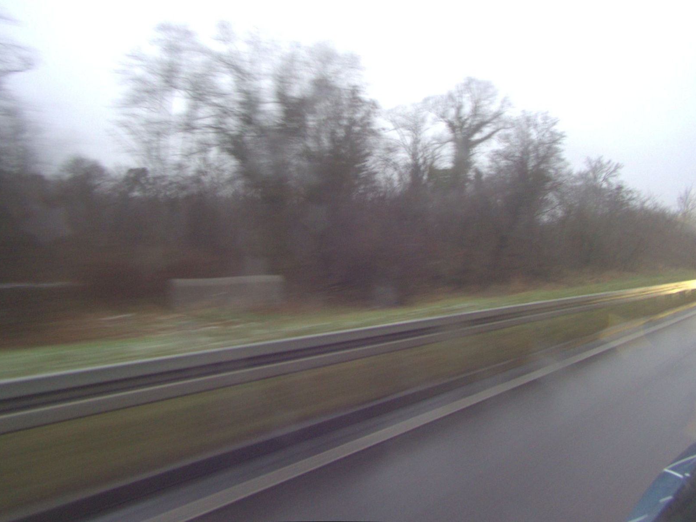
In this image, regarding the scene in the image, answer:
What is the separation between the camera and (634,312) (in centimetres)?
1103

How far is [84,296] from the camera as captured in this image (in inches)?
602

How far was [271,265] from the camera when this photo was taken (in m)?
17.9

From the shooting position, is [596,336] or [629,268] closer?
[596,336]

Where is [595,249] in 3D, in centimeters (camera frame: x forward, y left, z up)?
(4204, -2347, 110)

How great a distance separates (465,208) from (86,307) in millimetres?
19159

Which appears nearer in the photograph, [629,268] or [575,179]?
[575,179]

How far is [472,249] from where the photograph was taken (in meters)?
26.8

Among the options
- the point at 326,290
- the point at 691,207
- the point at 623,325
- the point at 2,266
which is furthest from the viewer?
the point at 691,207

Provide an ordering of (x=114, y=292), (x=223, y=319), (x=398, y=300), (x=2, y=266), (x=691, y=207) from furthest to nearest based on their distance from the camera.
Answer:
1. (x=691, y=207)
2. (x=398, y=300)
3. (x=114, y=292)
4. (x=223, y=319)
5. (x=2, y=266)

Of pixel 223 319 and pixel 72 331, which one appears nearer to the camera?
pixel 72 331

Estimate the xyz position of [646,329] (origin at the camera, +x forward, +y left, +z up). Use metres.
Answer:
(9.27, -6.20, -1.38)

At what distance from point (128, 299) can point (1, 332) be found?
4.20m

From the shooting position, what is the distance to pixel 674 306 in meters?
13.3

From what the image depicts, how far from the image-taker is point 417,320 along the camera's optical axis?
7693 mm

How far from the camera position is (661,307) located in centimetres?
1242

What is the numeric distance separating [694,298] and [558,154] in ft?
91.9

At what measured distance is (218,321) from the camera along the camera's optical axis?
13.7 metres

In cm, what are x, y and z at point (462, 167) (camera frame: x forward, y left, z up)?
(4651, -1216, 959)

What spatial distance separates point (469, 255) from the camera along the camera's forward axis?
26.6 meters

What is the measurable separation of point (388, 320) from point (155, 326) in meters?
8.67

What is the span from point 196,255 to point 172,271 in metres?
1.33

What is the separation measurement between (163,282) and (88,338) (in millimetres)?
5654
